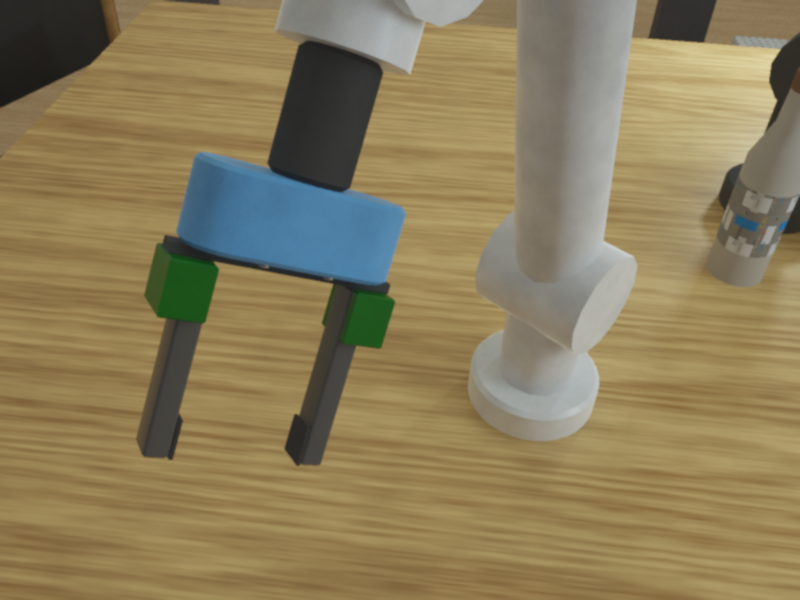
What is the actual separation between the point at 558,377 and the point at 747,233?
29.9 cm

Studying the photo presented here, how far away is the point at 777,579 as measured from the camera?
575 millimetres

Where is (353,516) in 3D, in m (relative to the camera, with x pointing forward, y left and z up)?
(0.602, 0.036, -0.169)

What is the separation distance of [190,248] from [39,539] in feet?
1.14

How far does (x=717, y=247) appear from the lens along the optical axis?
2.728ft

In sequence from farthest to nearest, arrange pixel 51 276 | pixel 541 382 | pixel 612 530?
pixel 51 276 → pixel 541 382 → pixel 612 530

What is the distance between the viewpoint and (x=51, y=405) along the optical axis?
674mm

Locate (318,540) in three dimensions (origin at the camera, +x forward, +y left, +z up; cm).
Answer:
(58.5, 6.2, -18.2)

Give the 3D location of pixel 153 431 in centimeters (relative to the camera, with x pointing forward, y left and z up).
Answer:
(37.0, 11.8, -6.3)

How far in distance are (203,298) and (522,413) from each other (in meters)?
0.36

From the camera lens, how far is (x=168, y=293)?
1.138ft

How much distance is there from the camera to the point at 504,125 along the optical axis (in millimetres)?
1086

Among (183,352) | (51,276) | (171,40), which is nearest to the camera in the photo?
(183,352)

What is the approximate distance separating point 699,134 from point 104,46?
1190 millimetres

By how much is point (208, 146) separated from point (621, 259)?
0.63 metres

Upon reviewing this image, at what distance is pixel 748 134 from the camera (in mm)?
1093

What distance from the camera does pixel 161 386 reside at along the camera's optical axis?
0.36 metres

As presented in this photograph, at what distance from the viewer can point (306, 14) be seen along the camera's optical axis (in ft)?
1.10

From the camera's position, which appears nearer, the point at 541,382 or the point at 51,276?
the point at 541,382

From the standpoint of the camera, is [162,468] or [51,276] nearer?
[162,468]

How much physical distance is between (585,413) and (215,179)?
428 millimetres

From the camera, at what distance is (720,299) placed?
0.82 meters
